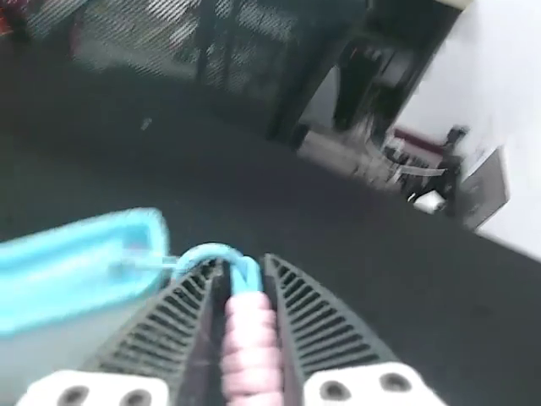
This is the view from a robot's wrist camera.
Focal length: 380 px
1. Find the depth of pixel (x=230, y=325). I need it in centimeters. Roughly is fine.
11cm
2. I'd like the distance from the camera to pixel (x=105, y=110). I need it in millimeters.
434mm
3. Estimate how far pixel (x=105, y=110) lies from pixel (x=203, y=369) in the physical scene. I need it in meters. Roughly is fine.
0.40m
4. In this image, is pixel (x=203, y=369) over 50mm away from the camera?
yes
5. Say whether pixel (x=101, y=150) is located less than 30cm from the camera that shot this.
no
